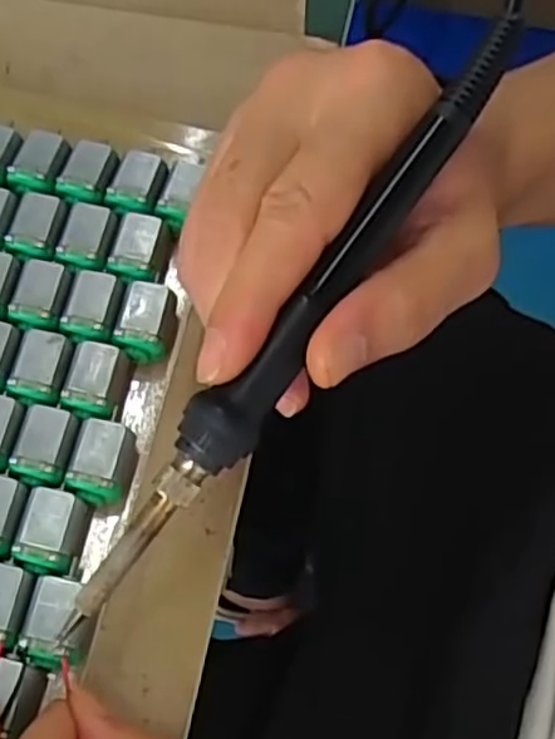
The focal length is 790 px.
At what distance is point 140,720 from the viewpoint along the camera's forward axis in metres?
0.229

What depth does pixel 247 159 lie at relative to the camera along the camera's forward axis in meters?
0.231

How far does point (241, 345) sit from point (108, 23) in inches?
8.29

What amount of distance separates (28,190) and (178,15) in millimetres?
115

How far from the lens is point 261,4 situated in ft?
1.183

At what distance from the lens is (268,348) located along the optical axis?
0.215 m

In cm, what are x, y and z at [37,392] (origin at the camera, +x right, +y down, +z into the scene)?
(-8.2, 0.8, 25.8)

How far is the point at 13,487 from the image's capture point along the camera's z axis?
243mm

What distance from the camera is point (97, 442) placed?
0.829 ft

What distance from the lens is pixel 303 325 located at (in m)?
0.219

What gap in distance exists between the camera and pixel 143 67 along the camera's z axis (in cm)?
34.5

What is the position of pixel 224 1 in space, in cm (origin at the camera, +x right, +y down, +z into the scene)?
(-2.6, -15.8, 36.3)

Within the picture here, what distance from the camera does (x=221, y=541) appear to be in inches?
10.17

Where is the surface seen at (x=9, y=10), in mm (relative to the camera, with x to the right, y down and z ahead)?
(-119, -156, 351)
